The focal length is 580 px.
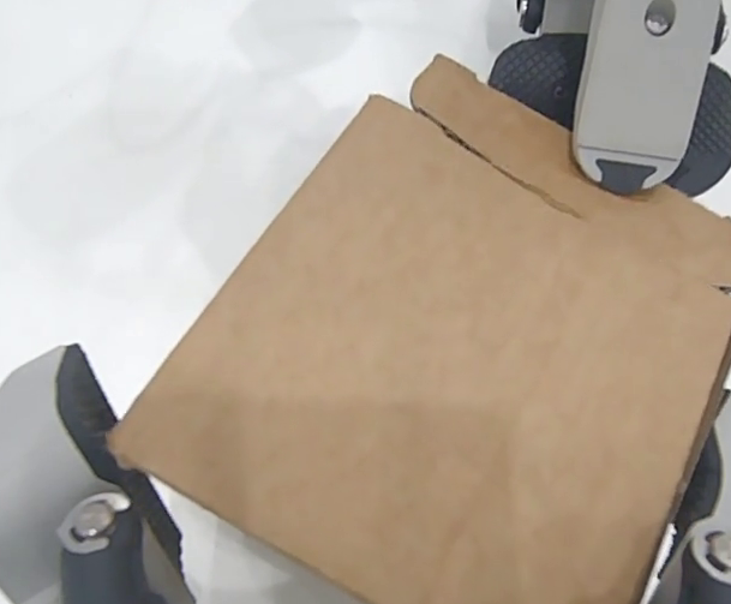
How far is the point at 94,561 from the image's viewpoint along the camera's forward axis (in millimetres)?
77

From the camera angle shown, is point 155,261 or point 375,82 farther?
point 375,82

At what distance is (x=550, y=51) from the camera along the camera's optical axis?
133mm

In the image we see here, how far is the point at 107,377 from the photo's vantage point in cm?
16.7

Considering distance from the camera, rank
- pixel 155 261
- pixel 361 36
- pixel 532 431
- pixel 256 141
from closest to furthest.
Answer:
pixel 532 431 → pixel 155 261 → pixel 256 141 → pixel 361 36

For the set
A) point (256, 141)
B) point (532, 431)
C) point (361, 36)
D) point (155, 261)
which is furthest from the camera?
point (361, 36)

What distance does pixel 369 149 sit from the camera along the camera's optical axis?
111mm

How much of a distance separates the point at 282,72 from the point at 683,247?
15.9 cm

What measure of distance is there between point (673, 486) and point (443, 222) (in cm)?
6.0

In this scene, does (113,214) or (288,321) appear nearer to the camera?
(288,321)

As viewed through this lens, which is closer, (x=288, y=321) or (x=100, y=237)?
(x=288, y=321)

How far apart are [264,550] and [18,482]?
0.248 feet

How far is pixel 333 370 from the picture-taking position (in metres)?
0.090

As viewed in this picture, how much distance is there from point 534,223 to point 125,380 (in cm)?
12.3

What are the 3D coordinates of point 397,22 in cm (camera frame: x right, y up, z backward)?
(1.3, 10.9, -23.4)

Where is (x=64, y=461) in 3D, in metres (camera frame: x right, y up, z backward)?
(-0.047, -0.025, -0.091)

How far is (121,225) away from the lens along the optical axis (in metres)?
0.189

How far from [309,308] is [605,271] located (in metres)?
0.053

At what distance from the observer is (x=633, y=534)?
0.279 ft

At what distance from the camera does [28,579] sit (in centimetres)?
8.4

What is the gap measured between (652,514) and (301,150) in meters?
0.161

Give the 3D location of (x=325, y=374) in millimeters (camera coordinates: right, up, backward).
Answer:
(-6, -11, -89)

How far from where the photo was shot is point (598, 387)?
9.4cm
